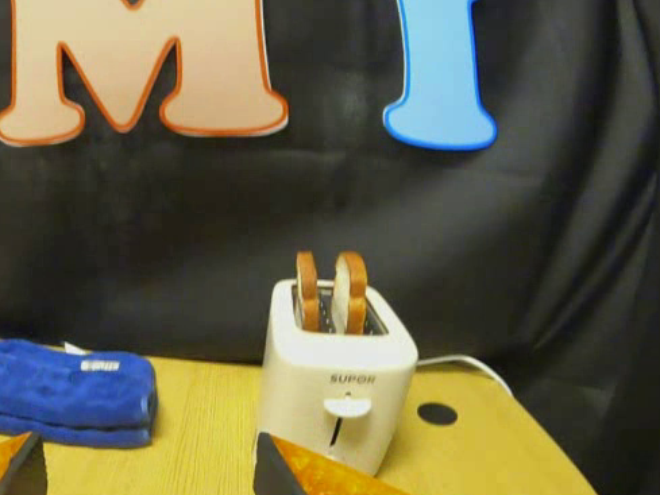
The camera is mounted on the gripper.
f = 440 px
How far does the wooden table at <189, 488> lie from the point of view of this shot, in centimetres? 32.9 centimetres
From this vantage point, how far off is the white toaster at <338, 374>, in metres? 0.323 metres
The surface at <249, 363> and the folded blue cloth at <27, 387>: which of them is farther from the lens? the surface at <249, 363>
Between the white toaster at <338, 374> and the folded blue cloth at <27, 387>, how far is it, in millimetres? 352 millimetres
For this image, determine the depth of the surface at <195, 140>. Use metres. 0.515 metres
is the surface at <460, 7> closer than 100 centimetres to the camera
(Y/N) Y
